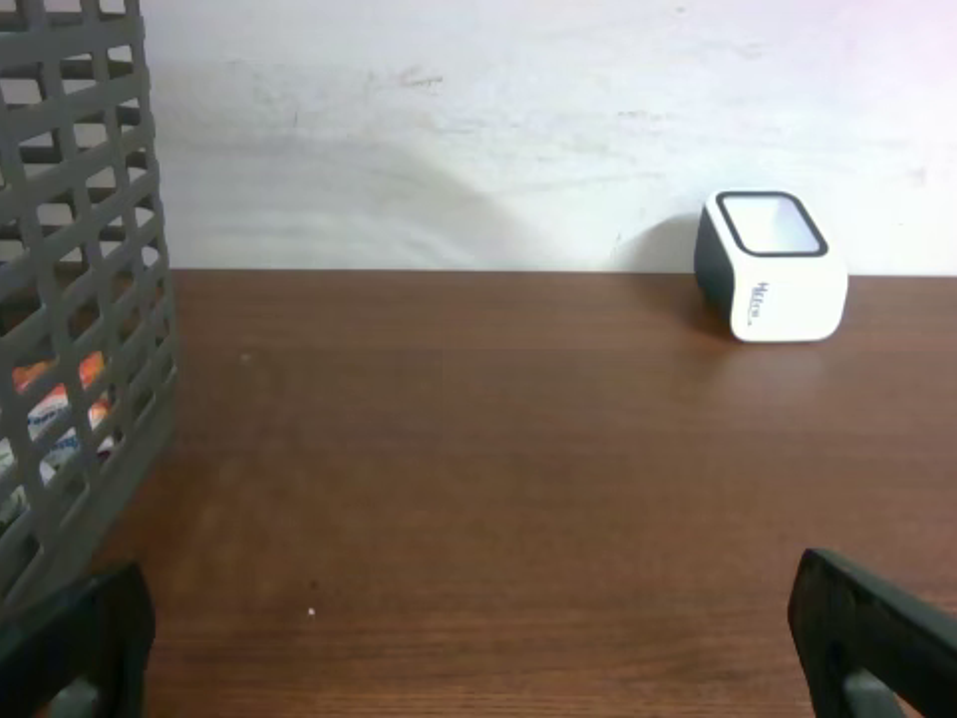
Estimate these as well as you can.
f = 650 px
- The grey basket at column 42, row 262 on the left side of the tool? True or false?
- True.
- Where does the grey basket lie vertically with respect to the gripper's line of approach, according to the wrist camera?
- For the arm to point straight at the grey basket, its up/down shift in the gripper's own frame is 0.9 cm up.
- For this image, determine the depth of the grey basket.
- The picture puts the grey basket at a depth of 20.9 cm.
